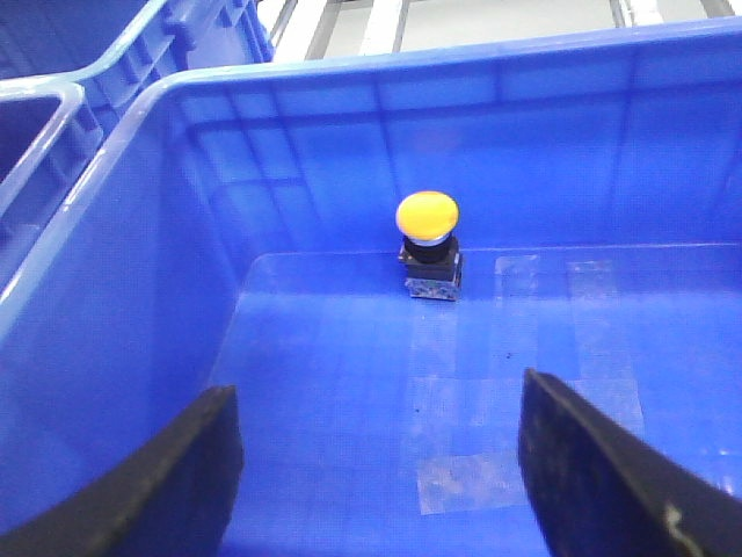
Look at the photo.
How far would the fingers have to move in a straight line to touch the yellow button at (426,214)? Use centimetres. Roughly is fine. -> Measured at the fingertips, my distance to the yellow button at (426,214) is 25 cm.
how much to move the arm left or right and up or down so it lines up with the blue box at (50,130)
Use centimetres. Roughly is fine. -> You point straight at the blue box at (50,130) after moving 20 cm left and 2 cm up.
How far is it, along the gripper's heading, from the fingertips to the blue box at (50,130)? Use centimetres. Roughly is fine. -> The axial distance from the jaws to the blue box at (50,130) is 25 cm.
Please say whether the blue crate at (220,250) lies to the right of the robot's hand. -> Nope
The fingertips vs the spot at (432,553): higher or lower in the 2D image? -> The fingertips are higher in the 2D image.
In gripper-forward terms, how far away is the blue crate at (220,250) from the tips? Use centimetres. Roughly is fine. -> The forward offset of the blue crate at (220,250) from the gripper's fingertips along the gripper's axis is 30 cm.
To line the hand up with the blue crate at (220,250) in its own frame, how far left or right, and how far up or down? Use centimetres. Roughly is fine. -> The sideways and vertical offset from the gripper's axis to the blue crate at (220,250) is 11 cm left and 7 cm down.
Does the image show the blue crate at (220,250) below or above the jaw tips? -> The blue crate at (220,250) appears above the jaw tips in the image.
